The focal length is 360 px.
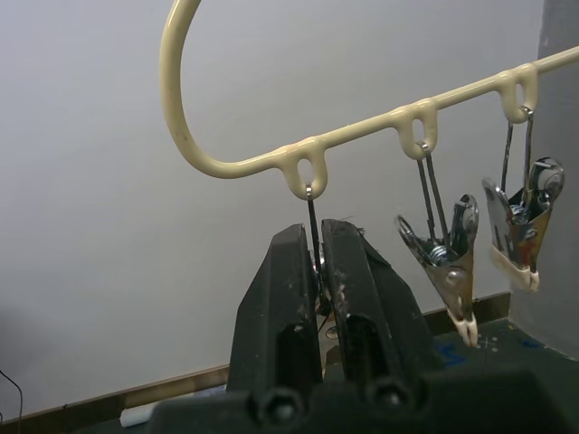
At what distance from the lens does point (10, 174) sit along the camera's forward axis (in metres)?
0.68

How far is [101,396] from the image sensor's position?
94.3 cm

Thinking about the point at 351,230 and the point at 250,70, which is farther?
the point at 250,70

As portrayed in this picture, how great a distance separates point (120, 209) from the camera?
29.13 inches

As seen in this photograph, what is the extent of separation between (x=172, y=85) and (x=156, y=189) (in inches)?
27.49

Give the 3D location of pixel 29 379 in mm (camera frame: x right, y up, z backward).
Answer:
(-663, -400, -879)

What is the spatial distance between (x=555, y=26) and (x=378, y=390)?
0.91 m

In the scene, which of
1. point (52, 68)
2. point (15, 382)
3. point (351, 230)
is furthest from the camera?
point (15, 382)

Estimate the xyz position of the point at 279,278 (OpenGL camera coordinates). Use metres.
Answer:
(-0.003, -0.012, -0.076)

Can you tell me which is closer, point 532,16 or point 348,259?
point 348,259

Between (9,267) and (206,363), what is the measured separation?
1.712 feet

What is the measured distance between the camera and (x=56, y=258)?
761 mm

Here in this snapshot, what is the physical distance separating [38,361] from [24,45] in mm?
721

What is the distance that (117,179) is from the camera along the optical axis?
716 millimetres

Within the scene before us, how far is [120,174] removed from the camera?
71.4 cm

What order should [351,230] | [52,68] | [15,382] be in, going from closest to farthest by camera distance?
[351,230]
[52,68]
[15,382]

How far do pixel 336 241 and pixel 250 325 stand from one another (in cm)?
3.0

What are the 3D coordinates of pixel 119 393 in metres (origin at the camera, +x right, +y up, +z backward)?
(-0.467, -0.471, -0.951)

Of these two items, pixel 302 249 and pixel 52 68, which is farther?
pixel 52 68

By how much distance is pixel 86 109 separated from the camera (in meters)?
0.66

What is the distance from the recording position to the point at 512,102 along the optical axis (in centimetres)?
15.7

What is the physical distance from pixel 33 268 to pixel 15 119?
0.32 meters

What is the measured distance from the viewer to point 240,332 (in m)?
0.07
